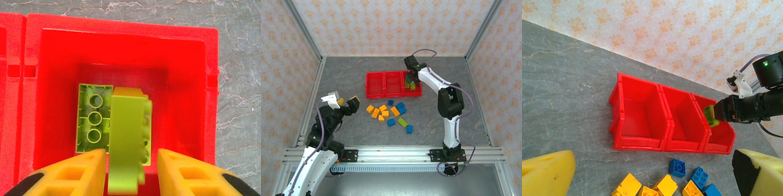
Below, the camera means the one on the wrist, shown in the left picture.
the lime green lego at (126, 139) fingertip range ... 0.6 in
